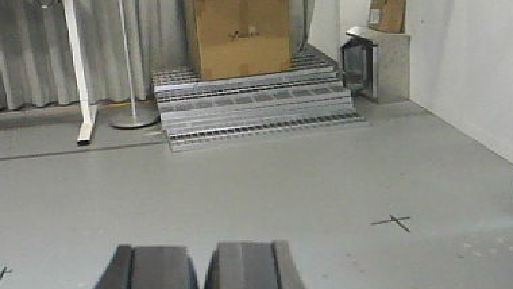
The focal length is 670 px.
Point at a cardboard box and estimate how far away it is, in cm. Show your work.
Pixel: (388, 7)
Edge pixels: (369, 11), (404, 14)
Size in pixels = sqrt((404 - 369)^2 + (14 - 11)^2) = 35 px
Real size: about 20.0 cm
Distance from the camera = focal length * real size / size in pixels = 670 * 20.0 / 35 = 382.9 cm
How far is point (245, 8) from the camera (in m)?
3.453
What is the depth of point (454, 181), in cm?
253.8
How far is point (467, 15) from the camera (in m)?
2.913
